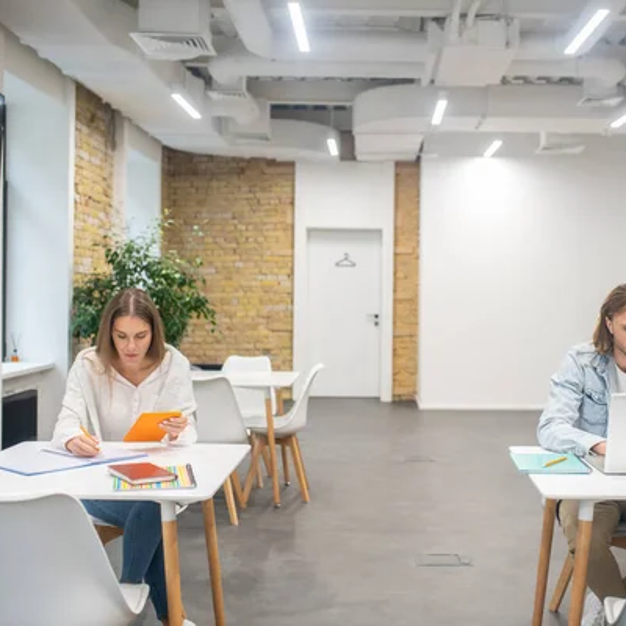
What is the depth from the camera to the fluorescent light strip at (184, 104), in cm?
697.7
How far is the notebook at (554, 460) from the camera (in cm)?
275.8
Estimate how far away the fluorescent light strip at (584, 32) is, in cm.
517.6
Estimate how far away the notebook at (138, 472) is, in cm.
253.3
